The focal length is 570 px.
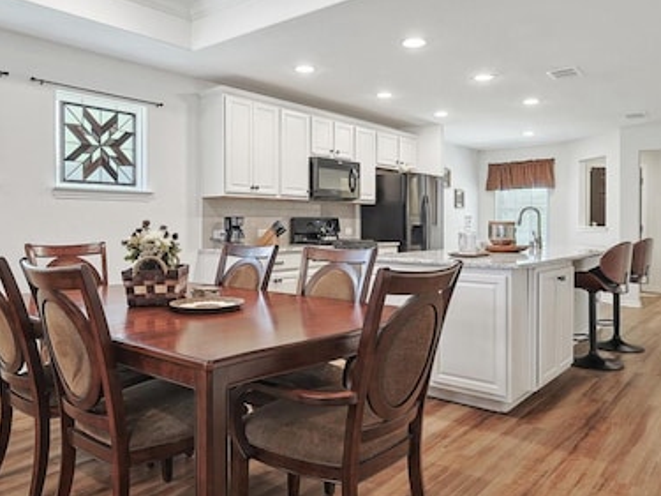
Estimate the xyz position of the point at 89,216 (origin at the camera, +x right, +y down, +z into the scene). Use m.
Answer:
(-1.70, -0.23, 4.04)

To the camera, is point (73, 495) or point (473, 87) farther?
point (473, 87)

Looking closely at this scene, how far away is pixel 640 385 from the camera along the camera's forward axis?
3762 mm

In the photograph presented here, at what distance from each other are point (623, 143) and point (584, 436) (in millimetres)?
5294

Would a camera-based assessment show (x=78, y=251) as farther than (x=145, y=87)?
No

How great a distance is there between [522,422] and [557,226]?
6.20 metres

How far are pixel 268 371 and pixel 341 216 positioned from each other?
15.4 feet

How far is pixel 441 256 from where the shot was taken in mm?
3715

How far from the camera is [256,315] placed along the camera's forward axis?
7.02 feet

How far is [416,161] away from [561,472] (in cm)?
483

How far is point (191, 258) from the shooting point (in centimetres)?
467

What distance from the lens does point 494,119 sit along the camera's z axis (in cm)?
652

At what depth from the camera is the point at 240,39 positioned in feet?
12.1

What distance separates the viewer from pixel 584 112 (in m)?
6.04

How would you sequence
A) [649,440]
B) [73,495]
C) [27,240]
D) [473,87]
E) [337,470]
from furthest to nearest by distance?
[473,87] → [27,240] → [649,440] → [73,495] → [337,470]

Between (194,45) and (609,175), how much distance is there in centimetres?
587

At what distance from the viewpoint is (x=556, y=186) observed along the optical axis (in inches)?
336

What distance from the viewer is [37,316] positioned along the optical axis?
2.11 metres

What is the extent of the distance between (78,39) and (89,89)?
14.8 inches

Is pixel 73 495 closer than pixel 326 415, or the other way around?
pixel 326 415

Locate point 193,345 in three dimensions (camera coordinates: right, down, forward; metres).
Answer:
(-0.39, 0.27, 1.63)

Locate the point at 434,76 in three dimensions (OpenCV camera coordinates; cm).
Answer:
(86, -141, 465)

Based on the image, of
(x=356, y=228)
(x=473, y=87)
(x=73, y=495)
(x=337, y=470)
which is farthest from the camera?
(x=356, y=228)
